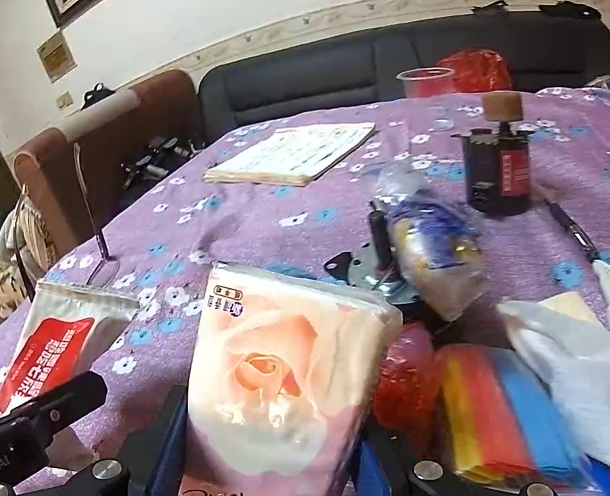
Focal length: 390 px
The pink rose-print tissue pack at (282,400) or the wet-wipe pack at (59,343), which one's closer?

the pink rose-print tissue pack

How far off is the spot at (90,96) from the wet-wipe pack at (59,343) in inches?

89.8in

10in: is the spot at (505,400) farther than that from the camera?

no

What is the distance between the camera and the spot at (0,116) in inches?

90.9in

Find the real distance, not the image one, between the spot at (92,243) and the pink rose-print tissue pack at (282,400). Answer in inches.

17.8in

Determine the additional camera distance of the spot at (291,0) over the spot at (41,474). Answer in inches.

51.8in

What is the depth value of the spot at (145,477) in inches?

2.6in

Please report how much more distance separates the camera from the spot at (90,96) than from the spot at (92,243). Answer in inches.

57.9in

